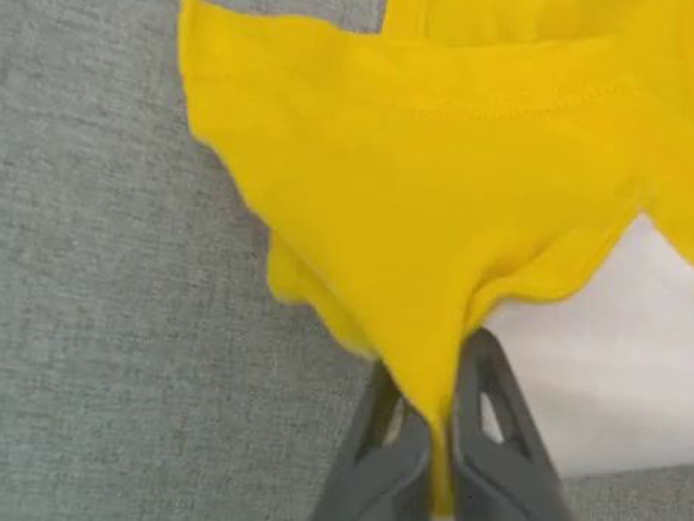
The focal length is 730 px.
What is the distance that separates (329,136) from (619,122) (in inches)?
3.45

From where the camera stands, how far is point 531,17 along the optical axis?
19.8 cm

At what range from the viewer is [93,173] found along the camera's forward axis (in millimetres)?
152

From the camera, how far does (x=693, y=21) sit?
0.802ft

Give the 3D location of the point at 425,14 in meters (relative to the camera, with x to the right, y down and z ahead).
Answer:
(0.020, -0.065, 0.191)

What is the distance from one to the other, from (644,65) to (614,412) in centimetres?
14.4

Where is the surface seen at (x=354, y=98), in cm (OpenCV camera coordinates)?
(0.2, -3.6, 16.6)

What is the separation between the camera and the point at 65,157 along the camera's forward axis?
0.495ft

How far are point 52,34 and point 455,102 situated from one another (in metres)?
0.088

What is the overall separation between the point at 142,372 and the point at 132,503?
2.5 cm

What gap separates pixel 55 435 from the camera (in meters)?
0.145

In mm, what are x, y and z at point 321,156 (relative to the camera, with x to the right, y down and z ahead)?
(-5, -21, 149)

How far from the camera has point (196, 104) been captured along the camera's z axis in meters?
0.154

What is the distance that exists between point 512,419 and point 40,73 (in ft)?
0.383

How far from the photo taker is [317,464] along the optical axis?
6.54 inches

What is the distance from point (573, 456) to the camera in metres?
0.117

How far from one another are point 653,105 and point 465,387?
0.468 feet

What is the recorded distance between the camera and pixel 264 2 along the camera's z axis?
176 millimetres
